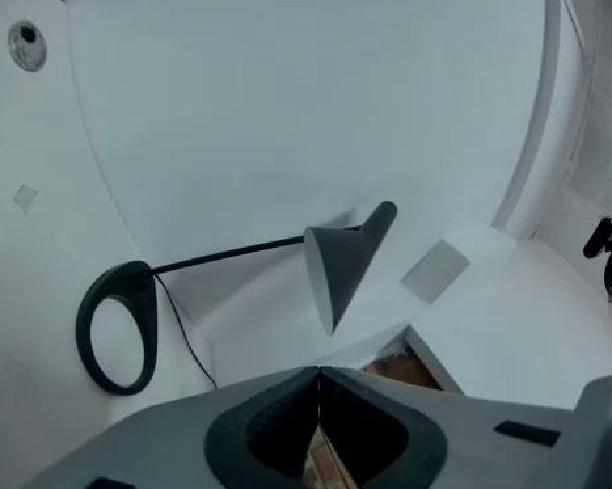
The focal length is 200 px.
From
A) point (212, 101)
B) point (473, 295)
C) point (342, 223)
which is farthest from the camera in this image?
point (473, 295)

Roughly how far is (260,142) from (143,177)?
192 mm

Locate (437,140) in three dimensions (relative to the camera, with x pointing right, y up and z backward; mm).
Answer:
(312, 262, -407)

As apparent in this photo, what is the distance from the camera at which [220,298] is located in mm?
430

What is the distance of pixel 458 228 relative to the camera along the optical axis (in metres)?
0.651

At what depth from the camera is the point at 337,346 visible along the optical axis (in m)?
0.488

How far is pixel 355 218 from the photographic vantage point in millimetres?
453

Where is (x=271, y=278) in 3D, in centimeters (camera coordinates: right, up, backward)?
(-8.0, -7.9, -45.5)

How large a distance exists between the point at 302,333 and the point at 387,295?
0.318 m

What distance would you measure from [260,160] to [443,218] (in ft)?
1.943

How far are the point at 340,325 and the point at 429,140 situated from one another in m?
0.542

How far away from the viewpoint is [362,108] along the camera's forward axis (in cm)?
31.9

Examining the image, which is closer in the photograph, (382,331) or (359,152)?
(359,152)

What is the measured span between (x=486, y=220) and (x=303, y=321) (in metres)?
0.927

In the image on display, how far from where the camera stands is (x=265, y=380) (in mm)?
80

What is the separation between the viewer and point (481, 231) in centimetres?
69.7

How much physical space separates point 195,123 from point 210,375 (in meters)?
0.532

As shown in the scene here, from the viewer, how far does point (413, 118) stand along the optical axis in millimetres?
357

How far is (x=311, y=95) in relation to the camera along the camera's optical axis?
28.4 cm

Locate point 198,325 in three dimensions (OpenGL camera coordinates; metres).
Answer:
(-0.277, -0.200, -0.445)

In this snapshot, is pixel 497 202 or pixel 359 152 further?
pixel 497 202

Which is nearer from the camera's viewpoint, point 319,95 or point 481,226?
point 319,95

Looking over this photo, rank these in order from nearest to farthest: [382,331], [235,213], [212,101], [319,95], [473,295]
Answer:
[212,101] → [319,95] → [235,213] → [382,331] → [473,295]
